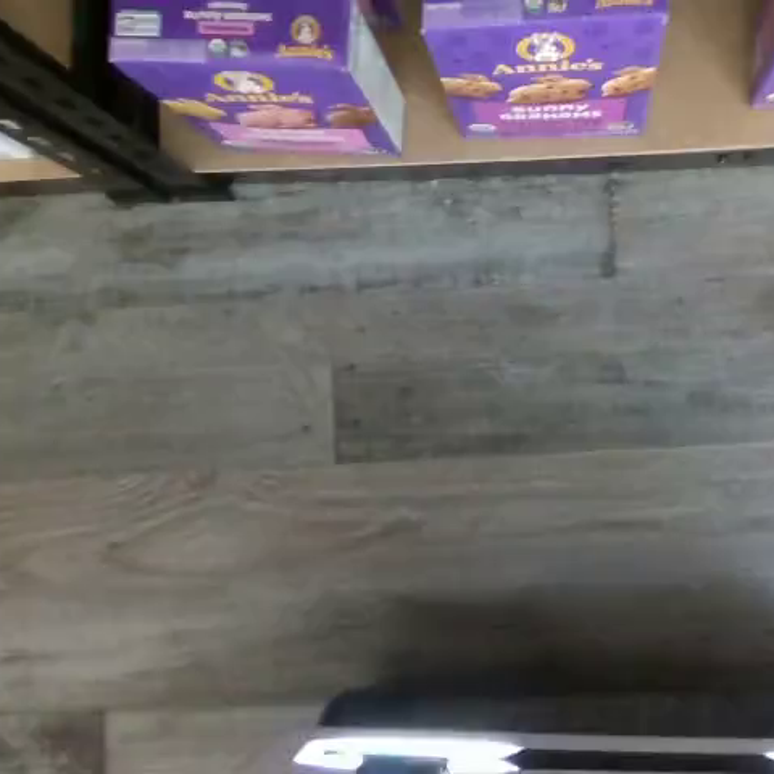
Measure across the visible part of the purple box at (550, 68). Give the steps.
Actual size: about 13.6 cm
Endpoints: (437, 68), (655, 68)
Size in the image = 655 - 437 = 218 px
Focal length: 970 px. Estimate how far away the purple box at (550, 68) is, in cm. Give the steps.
Depth = focal length * actual size / size in the image = 970 * 13.6 / 218 = 60.5 cm
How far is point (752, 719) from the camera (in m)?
0.78
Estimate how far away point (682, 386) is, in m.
0.80
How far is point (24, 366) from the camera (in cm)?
83.6
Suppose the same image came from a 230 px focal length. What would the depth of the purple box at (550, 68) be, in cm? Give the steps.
Depth = focal length * actual size / size in the image = 230 * 13.6 / 218 = 14.3 cm
